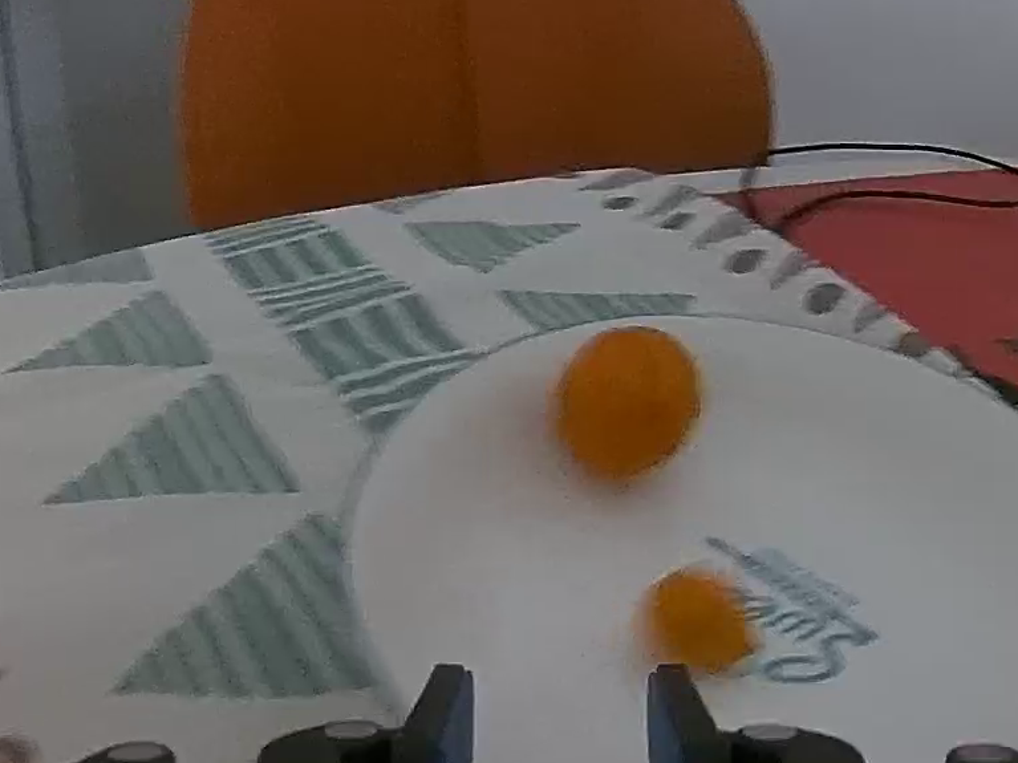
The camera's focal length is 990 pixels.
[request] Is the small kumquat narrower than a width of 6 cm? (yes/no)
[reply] Yes
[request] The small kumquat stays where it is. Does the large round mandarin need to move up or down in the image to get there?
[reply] down
